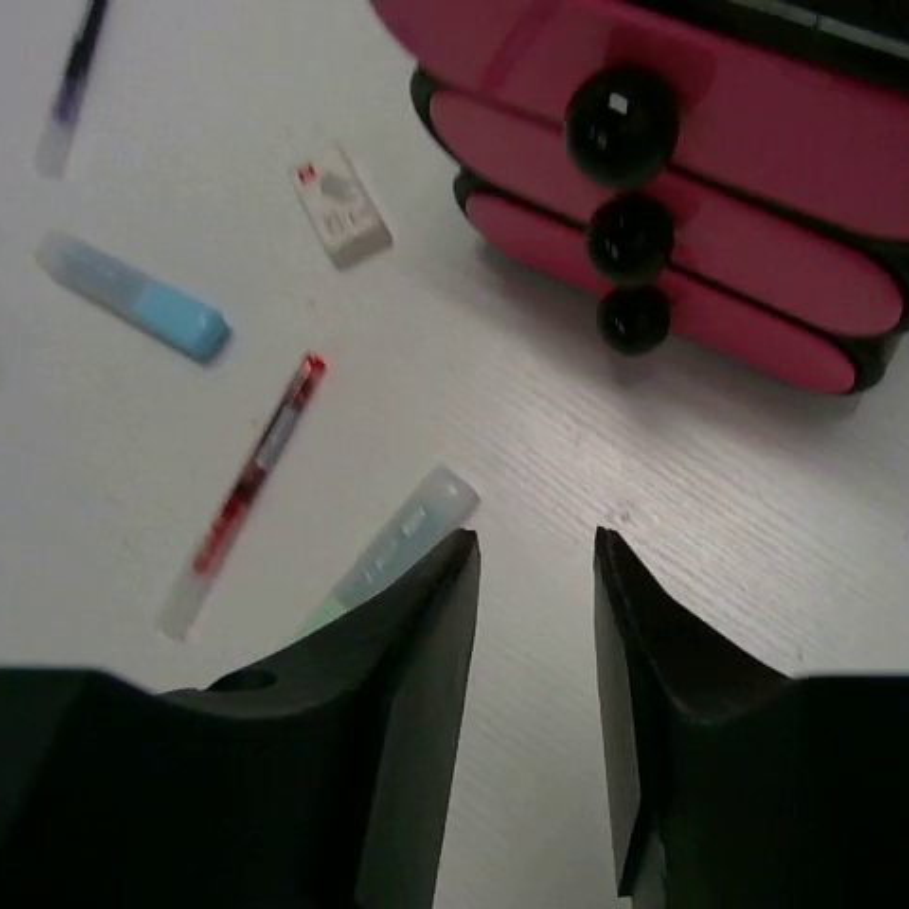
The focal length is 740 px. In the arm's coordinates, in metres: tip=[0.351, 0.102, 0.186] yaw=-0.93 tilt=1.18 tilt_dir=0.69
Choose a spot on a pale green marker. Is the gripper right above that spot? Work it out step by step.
Pale green marker: at (442, 502)
Where the gripper would land: (604, 622)
Gap right in the picture ≈ -0.072 m
Gap up in the picture ≈ 0.052 m
Picture right, in the arm's axes = (cos(yaw), sin(yaw)) = (cos(-0.93), sin(-0.93)) = (0.598, -0.802)
Picture up, in the arm's axes = (-sin(yaw), cos(yaw)) = (0.802, 0.598)
Move = gap right × picture right + gap up × picture up = -0.072 × (0.598, -0.802) + 0.052 × (0.802, 0.598) = (-0.001, 0.089) m
Goal = tip + move = (0.351, 0.102) + (-0.001, 0.089) = (0.350, 0.191) m
Distance to move = √((-0.001)² + 0.089²) = 0.089 m
Lined up (within 0.02 m)? 0.089 ≥ 0.02, so no
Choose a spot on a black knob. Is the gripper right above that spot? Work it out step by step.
Black knob: at (623, 122)
Where the gripper would land: (604, 622)
Gap right in the picture ≈ 0.019 m
Gap up in the picture ≈ 0.112 m
Picture right, in the arm's axes = (cos(yaw), sin(yaw)) = (cos(-0.93), sin(-0.93)) = (0.598, -0.802)
Picture up, in the arm's axes = (-sin(yaw), cos(yaw)) = (0.802, 0.598)
Move = gap right × picture right + gap up × picture up = 0.019 × (0.598, -0.802) + 0.112 × (0.802, 0.598) = (0.101, 0.052) m
Goal = tip + move = (0.351, 0.102) + (0.101, 0.052) = (0.452, 0.154) m
Distance to move = √(0.101² + 0.052²) = 0.114 m
Lined up (within 0.02 m)? 0.114 ≥ 0.02, so no
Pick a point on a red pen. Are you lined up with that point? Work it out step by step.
Red pen: at (190, 591)
Where the gripper would land: (604, 622)
Gap right in the picture ≈ -0.189 m
Gap up in the picture ≈ 0.014 m
Picture right, in the arm's axes = (cos(yaw), sin(yaw)) = (cos(-0.93), sin(-0.93)) = (0.598, -0.802)
Picture up, in the arm's axes = (-sin(yaw), cos(yaw)) = (0.802, 0.598)
Move = gap right × picture right + gap up × picture up = -0.189 × (0.598, -0.802) + 0.014 × (0.802, 0.598) = (-0.102, 0.160) m
Goal = tip + move = (0.351, 0.102) + (-0.102, 0.160) = (0.249, 0.262) m
Distance to move = √((-0.102)² + 0.160²) = 0.190 m
Lined up (within 0.02 m)? 0.190 ≥ 0.02, so no
